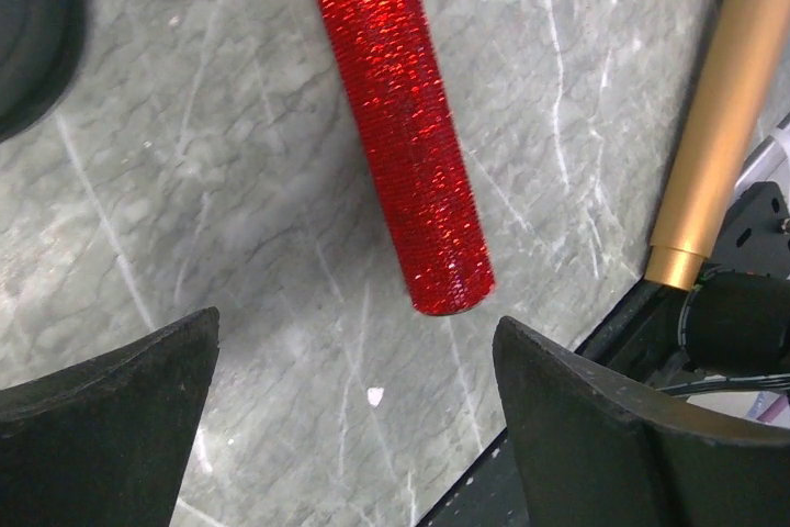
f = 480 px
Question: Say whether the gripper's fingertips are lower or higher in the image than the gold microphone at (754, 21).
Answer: Lower

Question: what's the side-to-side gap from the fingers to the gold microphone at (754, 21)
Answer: Right by 0.210 m

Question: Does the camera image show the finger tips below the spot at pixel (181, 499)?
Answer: No

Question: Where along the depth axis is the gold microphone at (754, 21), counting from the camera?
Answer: Roughly 0.254 m

